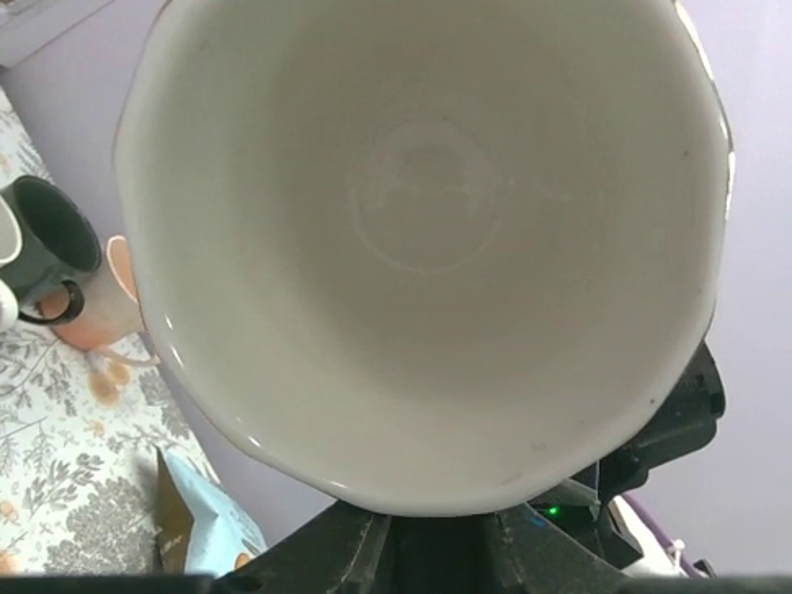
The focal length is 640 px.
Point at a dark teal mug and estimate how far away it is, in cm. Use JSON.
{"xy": [61, 253], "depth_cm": 56.3}
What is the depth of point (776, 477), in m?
0.753
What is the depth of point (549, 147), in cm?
10.0
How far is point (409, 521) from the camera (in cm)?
11.0
